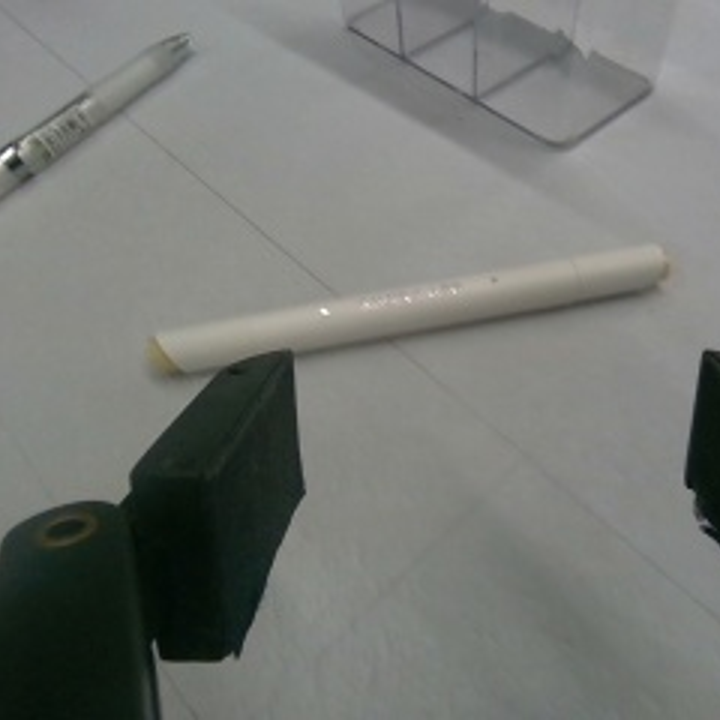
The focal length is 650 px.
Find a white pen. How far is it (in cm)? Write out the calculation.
Pixel: (409, 310)
Edges: (150, 356), (670, 263)
Apparent size = √((670 - 150)² + (356 - 263)²) = 528 px
Real size ≈ 14.7 cm
Distance from the camera = focal length × real size / apparent size = 650 × 14.7 / 528 = 18.1 cm
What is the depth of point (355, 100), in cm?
25.3
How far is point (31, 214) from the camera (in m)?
0.222
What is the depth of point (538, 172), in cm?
22.5
